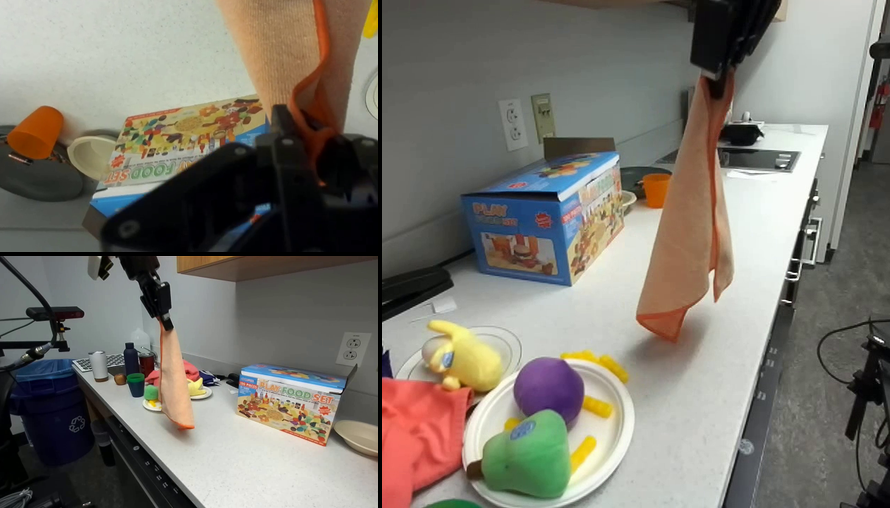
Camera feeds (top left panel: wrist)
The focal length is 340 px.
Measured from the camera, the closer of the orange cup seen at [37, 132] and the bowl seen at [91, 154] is the orange cup.
